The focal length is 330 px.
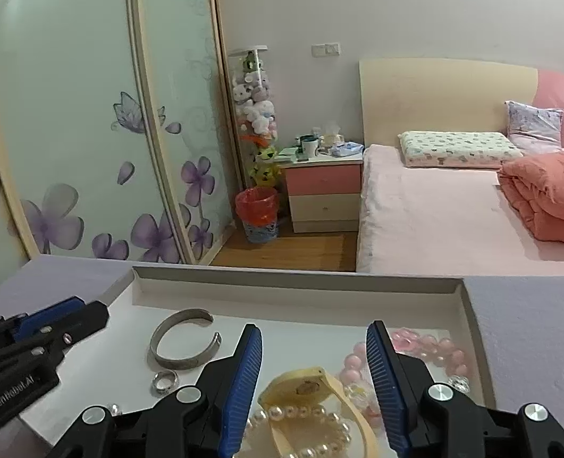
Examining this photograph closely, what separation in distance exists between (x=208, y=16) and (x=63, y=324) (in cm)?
223.8

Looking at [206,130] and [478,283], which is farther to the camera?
[206,130]

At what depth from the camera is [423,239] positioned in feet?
3.140

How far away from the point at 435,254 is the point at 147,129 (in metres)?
1.318

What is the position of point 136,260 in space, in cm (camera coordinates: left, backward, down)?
(64.2, -134.1, 12.7)

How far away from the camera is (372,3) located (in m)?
1.652

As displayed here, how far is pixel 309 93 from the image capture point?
201.5 cm

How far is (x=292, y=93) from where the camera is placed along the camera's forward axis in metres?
2.041

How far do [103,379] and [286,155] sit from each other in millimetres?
1855

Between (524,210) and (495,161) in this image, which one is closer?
(524,210)

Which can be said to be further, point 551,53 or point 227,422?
point 551,53

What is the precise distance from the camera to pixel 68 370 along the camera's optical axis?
0.751 ft

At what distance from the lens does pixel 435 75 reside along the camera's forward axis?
5.540 feet

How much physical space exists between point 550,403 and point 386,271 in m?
0.709

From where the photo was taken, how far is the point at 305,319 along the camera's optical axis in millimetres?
269

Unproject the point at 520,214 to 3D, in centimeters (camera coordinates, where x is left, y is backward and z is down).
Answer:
(-88.2, -99.3, -6.9)

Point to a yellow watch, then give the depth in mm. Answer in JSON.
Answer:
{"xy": [302, 388], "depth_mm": 171}

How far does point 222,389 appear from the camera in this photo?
0.079 metres
